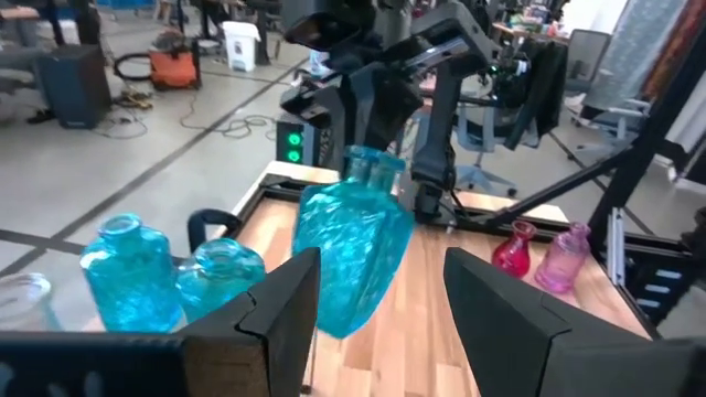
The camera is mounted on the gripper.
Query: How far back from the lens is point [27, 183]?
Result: Roughly 88.1 in from the viewpoint.
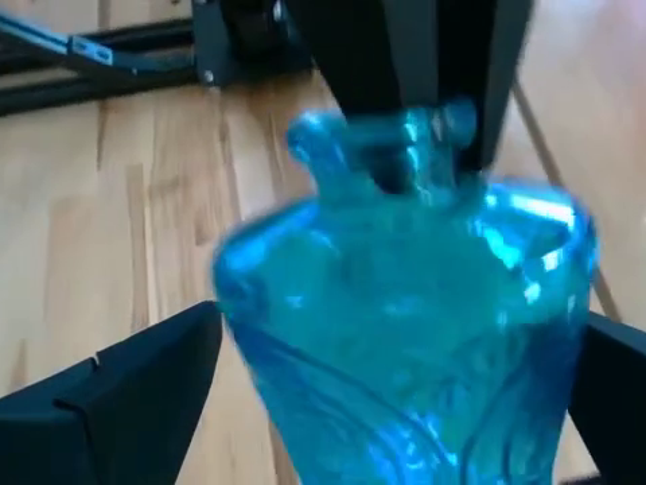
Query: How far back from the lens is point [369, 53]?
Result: Roughly 2.7 in from the viewpoint.
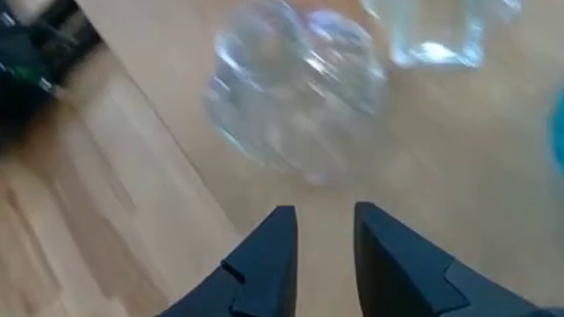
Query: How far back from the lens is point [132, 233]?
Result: Roughly 15.9 in from the viewpoint.
